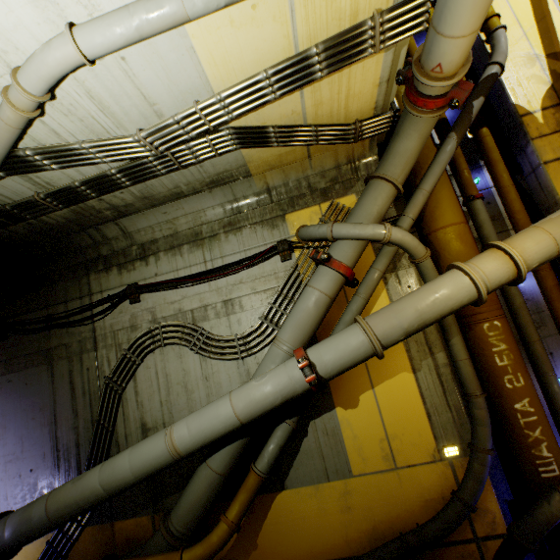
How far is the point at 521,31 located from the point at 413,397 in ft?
22.2

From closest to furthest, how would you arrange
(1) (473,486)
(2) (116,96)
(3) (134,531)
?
(2) (116,96), (1) (473,486), (3) (134,531)

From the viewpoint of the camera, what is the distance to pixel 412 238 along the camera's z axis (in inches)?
185

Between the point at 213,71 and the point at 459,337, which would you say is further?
the point at 459,337

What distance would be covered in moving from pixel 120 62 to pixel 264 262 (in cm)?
340

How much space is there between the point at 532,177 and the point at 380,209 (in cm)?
300

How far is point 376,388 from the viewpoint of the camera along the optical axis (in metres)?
4.97

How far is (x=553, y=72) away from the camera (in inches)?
222

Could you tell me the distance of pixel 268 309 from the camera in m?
5.44

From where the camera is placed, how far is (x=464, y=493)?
14.0ft

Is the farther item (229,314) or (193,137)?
(229,314)

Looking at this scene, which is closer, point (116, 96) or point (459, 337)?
point (116, 96)

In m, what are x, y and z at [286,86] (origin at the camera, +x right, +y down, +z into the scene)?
(0.08, -2.35, 3.91)

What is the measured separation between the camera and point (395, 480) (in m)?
4.65

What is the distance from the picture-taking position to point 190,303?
5777 mm

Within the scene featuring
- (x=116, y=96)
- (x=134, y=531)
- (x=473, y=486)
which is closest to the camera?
(x=116, y=96)

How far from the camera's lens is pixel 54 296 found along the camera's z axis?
6274mm

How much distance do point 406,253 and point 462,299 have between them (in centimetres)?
157

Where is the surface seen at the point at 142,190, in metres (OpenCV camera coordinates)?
(-2.33, -1.50, 5.30)

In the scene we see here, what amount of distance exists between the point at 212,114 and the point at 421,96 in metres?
2.64

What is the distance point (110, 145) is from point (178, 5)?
1.98 m

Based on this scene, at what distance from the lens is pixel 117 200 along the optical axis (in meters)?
5.38

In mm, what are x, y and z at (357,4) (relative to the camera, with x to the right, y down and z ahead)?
(783, -2803, 3314)
